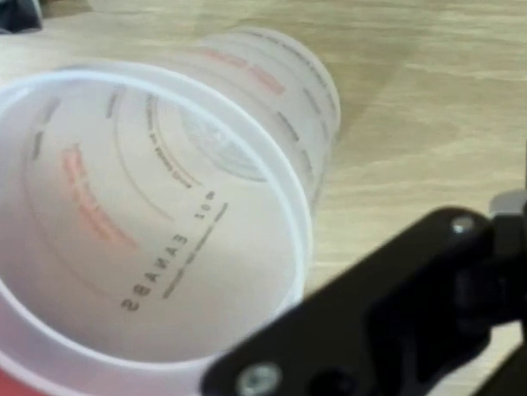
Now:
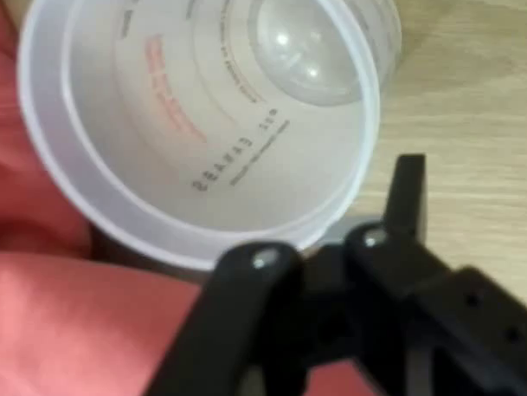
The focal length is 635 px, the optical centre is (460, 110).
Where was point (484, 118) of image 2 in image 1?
[430, 181]
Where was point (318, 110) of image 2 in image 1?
[259, 185]
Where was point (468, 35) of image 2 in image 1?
[409, 102]
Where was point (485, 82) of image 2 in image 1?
[430, 147]
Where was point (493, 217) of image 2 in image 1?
hidden
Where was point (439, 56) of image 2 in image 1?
[380, 124]
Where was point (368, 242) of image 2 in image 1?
on the gripper
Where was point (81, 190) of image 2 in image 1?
out of view
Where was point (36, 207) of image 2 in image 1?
out of view
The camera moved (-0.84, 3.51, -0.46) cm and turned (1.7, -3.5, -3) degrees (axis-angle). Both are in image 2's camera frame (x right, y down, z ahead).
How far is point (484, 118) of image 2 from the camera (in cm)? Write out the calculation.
Match in image 1: (430, 181)
Lens distortion: small
Without the rotation = (430, 181) rotated by (-1.7, 3.5, 3) degrees = (465, 199)
Shift in y = 199 − 118 = 81 px
Pixels from centre = 199 − 110 = 89 px
Depth = (focal length × move down − pixels from centre × move ahead) ÷ shift = (635 × 3.51 − 89 × (-0.46)) ÷ 81 = (2228.85 − (-40.94)) ÷ 81 = 2269.79 ÷ 81 = 28.0 cm
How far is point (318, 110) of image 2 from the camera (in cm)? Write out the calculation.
Match in image 1: (259, 185)
Lens distortion: small
Without the rotation = (259, 185) rotated by (-1.7, 3.5, 3) degrees = (296, 193)
Shift in y = 193 − 110 = 83 px
Pixels from centre = 193 − 110 = 83 px
Depth = (focal length × move down − pixels from centre × move ahead) ÷ shift = (635 × 3.51 − 83 × (-0.46)) ÷ 83 = (2228.85 − (-38.18)) ÷ 83 = 2267.03 ÷ 83 = 27.3 cm
